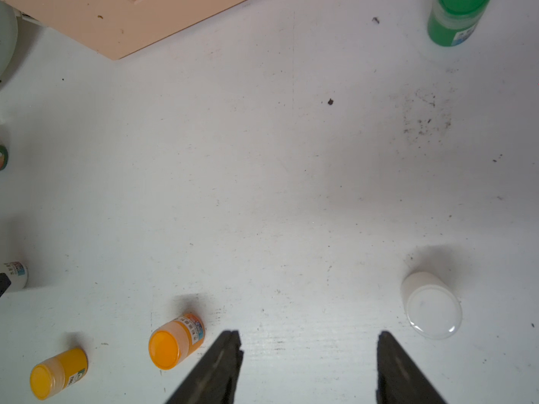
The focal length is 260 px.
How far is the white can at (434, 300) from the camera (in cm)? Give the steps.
Real size ≈ 3.2 cm
Opposite edges: (409, 321), (449, 289)
Apparent size = √((449 − 409)² + (321 − 289)²) = 51 px
Distance from the camera = focal length × real size / apparent size = 260 × 3.2 / 51 = 16.3 cm
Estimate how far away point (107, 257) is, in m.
0.282
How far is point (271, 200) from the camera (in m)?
0.231
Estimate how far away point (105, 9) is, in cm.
22.1
